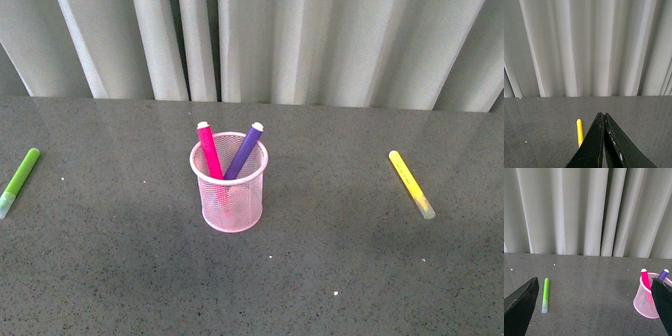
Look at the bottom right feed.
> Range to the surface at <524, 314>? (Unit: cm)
Close to 7.7 centimetres.
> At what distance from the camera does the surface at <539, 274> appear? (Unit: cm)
Looks like 52.2 centimetres.
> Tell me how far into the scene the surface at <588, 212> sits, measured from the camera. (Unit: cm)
The camera is 56.9 centimetres from the surface at <588, 212>.
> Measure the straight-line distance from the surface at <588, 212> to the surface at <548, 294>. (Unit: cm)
Roughly 34.8 centimetres.
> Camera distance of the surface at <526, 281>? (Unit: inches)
Estimated at 19.0 inches.
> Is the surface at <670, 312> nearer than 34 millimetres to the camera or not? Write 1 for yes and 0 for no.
0
